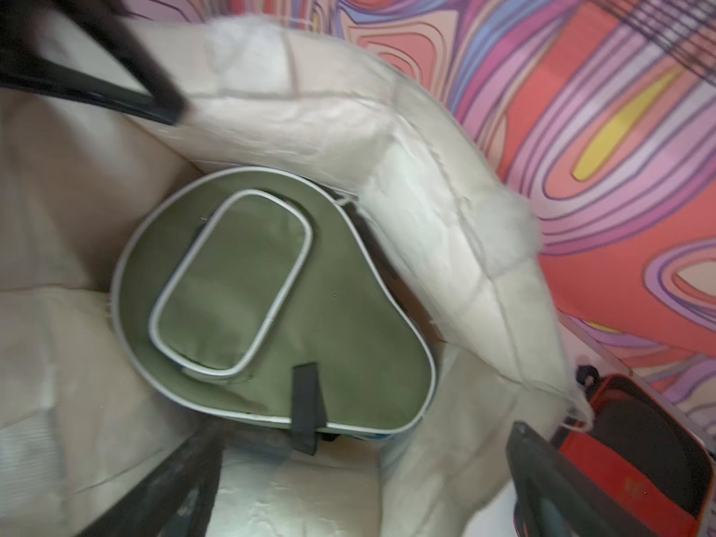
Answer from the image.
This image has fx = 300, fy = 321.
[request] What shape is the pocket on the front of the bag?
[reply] It is a long rectangle with rounded corners.
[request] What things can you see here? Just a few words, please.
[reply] Green bag, large cream fabric bag, red and black case, colourful patterned surface
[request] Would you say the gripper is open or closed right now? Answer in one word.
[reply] Open
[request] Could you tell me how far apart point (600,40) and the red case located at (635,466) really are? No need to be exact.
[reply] I'd say 49 cm.
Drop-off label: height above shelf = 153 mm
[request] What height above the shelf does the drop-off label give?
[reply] The label gives a height of 153 mm above the shelf.
